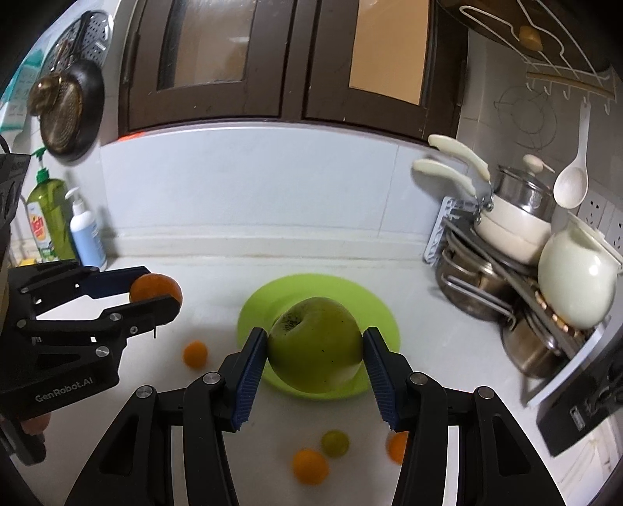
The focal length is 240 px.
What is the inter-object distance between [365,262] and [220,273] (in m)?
0.294

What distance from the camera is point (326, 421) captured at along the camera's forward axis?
0.225 meters

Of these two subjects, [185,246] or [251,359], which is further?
[185,246]

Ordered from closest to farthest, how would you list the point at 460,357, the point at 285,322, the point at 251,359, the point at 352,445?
1. the point at 251,359
2. the point at 285,322
3. the point at 352,445
4. the point at 460,357

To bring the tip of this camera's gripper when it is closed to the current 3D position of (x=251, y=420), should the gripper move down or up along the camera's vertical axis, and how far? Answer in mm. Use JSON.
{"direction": "down", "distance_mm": 129}

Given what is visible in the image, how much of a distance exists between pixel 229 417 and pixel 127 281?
13.8 centimetres

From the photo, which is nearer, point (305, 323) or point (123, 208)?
point (305, 323)

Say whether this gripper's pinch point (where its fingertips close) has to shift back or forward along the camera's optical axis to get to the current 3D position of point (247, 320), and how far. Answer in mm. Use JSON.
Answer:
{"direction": "forward", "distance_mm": 183}

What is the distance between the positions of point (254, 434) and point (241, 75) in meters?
0.574

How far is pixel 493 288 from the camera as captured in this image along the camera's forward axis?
336 mm

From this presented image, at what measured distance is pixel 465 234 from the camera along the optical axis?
380 millimetres

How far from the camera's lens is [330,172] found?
410 mm

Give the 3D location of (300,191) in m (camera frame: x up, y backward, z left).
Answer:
(0.140, -0.424, 0.026)

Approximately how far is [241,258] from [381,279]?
28.0 cm

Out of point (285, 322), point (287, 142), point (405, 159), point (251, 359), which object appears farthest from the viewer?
point (405, 159)

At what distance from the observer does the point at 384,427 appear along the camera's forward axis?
0.220 meters

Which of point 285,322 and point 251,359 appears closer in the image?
point 251,359

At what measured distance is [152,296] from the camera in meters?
0.129

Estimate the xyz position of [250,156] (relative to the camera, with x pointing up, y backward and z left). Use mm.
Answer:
(192, -372, 112)

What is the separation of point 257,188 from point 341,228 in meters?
0.183

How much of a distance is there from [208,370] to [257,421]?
9.0cm

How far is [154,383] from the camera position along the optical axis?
0.730ft

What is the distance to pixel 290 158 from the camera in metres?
0.385

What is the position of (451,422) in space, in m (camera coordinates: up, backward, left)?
(-0.053, -0.060, -0.047)

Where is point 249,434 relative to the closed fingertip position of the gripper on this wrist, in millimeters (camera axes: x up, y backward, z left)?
(-139, -71, 70)

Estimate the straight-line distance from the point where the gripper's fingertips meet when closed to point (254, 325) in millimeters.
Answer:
205

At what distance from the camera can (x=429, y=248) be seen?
494 millimetres
